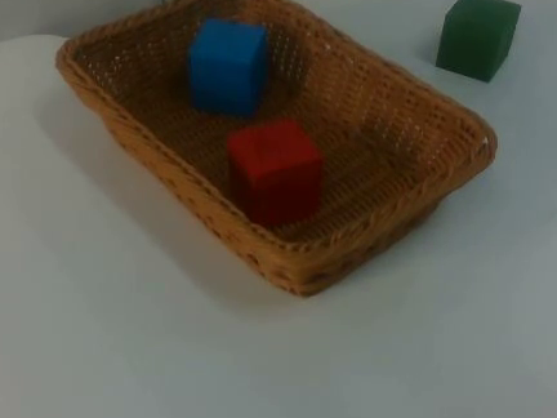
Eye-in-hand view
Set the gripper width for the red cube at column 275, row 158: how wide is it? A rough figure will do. That'd be about 0.06 meters.
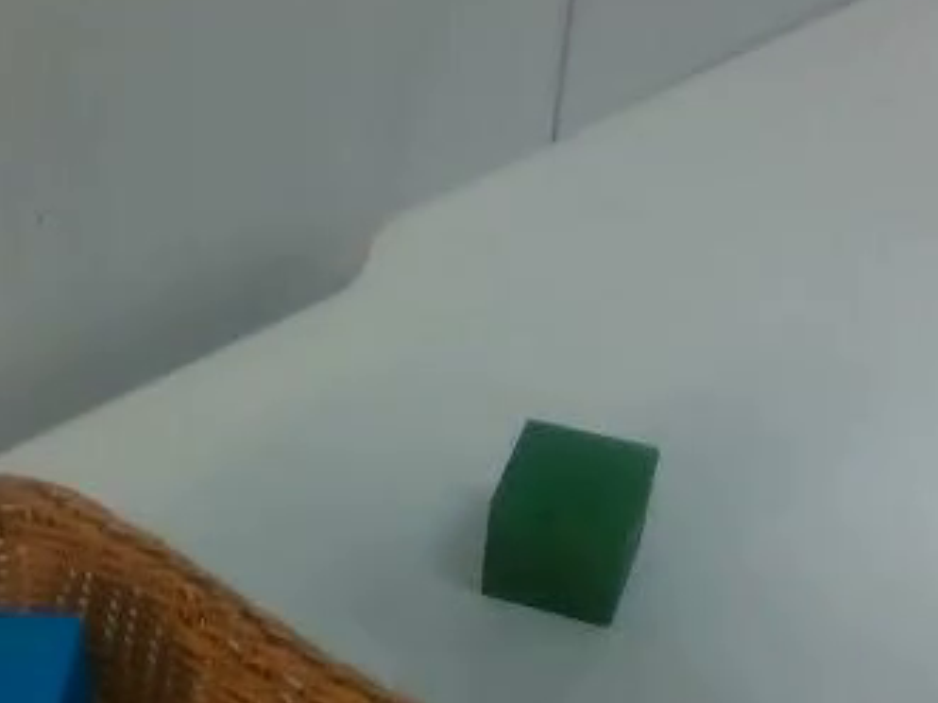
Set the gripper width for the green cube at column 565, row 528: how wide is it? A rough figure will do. That'd be about 0.05 meters.
